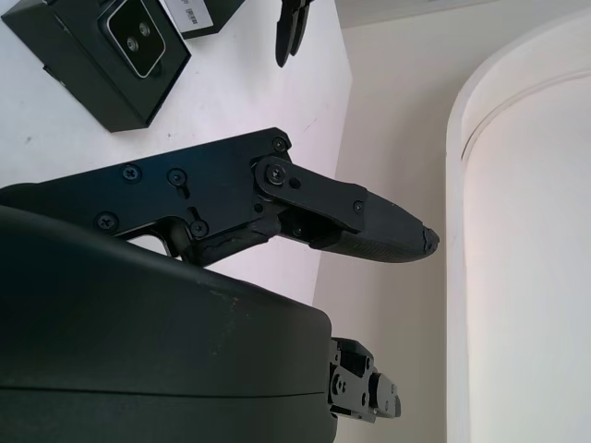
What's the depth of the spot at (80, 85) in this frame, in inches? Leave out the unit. 9.2
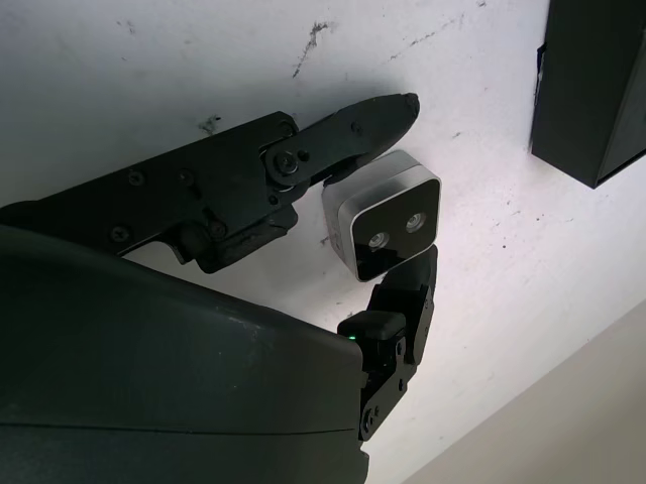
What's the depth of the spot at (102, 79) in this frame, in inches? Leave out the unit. 3.9
